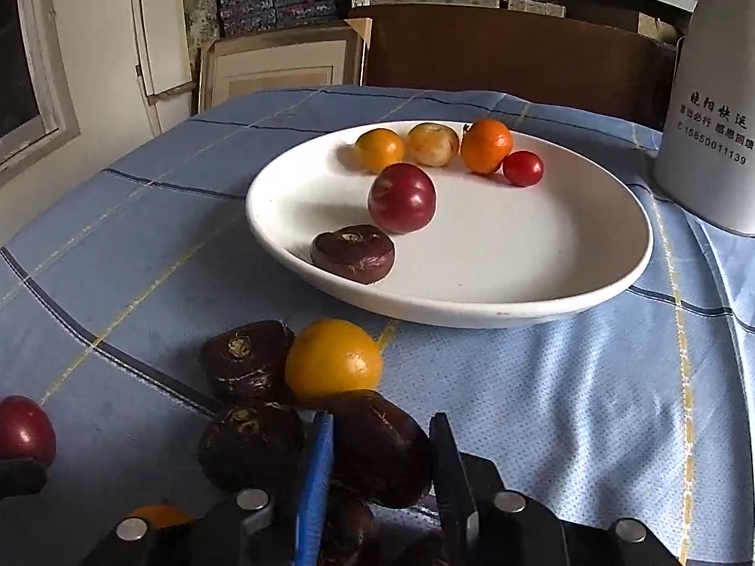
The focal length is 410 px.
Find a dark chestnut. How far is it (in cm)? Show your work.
Location: (359, 254)
Edge pixels: (316, 237), (393, 263)
Span in pixels = sqrt((393 - 316)^2 + (263 - 237)^2) = 81 px
Actual span ≈ 4.1 cm
Depth = focal length * actual span / span in pixels = 410 * 4.1 / 81 = 20.8 cm
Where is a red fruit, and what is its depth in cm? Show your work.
Location: (404, 192)
Edge pixels: (401, 163), (401, 233)
Span in pixels = 233 - 163 = 70 px
Actual span ≈ 4.1 cm
Depth = focal length * actual span / span in pixels = 410 * 4.1 / 70 = 24.0 cm
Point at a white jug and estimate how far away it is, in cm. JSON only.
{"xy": [697, 147], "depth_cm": 26.3}
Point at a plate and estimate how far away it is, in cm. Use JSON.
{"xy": [503, 254], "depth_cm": 23.1}
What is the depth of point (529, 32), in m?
0.84
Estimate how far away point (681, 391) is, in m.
0.16
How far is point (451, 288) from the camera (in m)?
0.21
